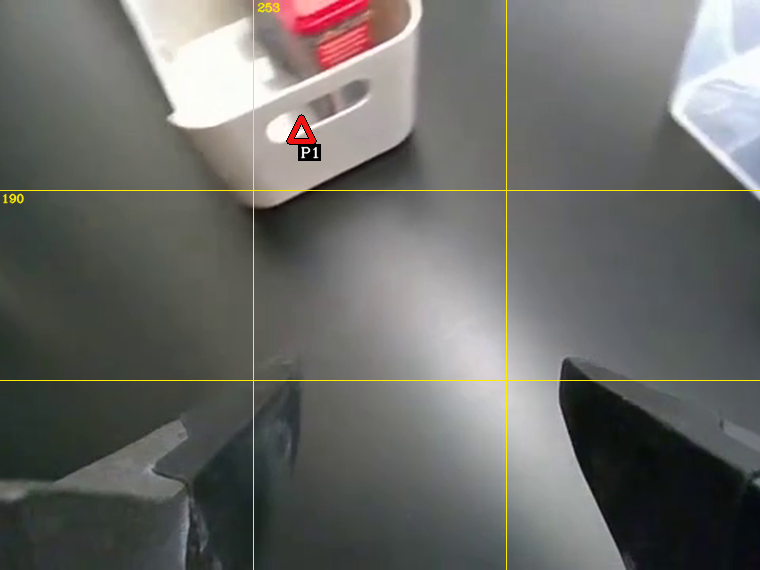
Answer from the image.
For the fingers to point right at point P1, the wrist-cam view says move up.
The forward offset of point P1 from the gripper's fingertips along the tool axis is 7 in.
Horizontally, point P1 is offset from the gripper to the left.
